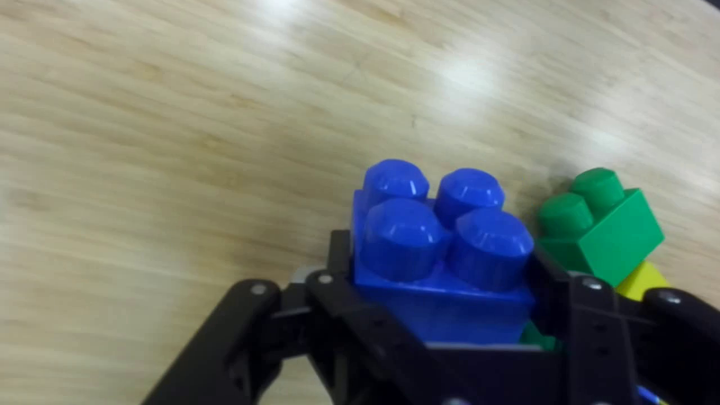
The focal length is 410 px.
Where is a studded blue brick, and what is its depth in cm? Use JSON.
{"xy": [404, 239], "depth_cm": 12.9}
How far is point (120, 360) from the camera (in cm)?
18.2
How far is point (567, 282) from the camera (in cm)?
12.5
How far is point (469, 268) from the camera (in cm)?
13.5
